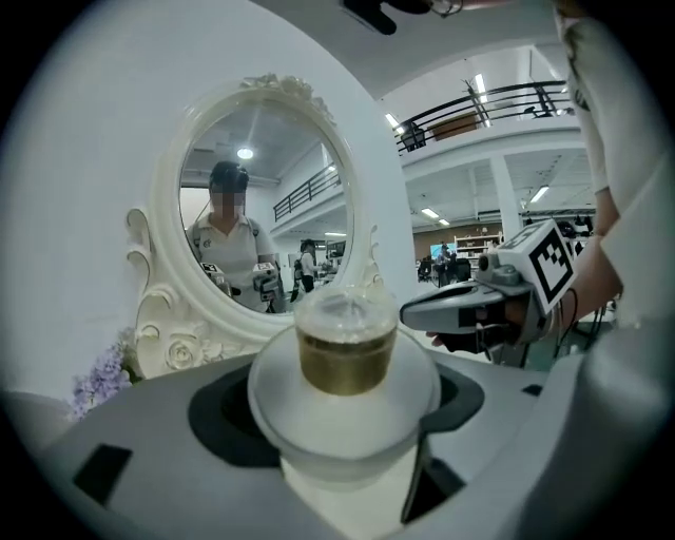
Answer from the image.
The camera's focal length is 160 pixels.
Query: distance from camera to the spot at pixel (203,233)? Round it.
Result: 23 cm
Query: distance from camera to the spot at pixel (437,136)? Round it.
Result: 200 cm
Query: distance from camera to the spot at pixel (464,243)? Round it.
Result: 421 cm
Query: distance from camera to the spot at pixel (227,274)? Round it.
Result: 26 cm
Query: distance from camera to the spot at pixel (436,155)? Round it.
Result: 189 cm
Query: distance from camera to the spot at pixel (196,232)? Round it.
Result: 22 cm
